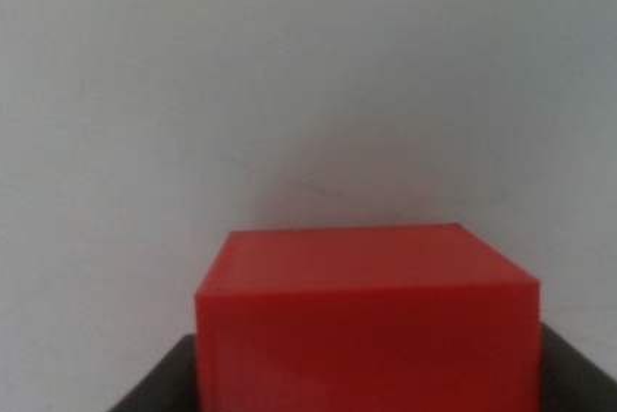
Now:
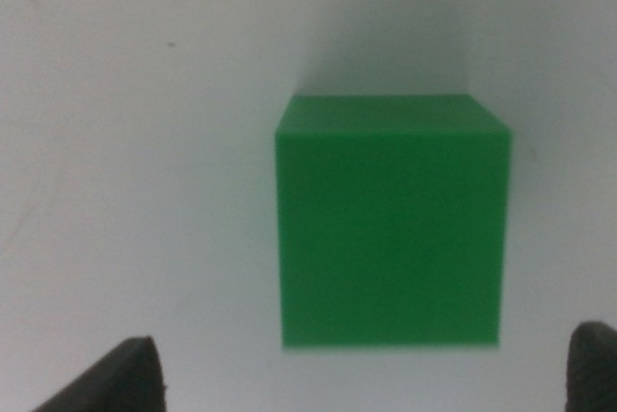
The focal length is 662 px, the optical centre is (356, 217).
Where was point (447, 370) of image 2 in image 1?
out of view
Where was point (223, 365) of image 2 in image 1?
out of view
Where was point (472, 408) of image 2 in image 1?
out of view
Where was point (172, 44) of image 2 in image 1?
out of view
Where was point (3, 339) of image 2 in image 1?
out of view
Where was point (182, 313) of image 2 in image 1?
out of view
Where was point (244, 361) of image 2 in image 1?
out of view
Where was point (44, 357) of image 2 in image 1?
out of view
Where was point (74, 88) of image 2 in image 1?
out of view
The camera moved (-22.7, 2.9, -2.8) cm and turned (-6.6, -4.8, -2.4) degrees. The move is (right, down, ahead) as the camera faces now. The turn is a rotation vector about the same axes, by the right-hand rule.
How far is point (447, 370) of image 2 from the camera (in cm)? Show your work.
Match in image 1: out of view, so can't triangulate
Estimated depth ≈ 20.1 cm
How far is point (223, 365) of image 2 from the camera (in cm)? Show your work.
Match in image 1: out of view, so can't triangulate
Estimated depth ≈ 19.9 cm
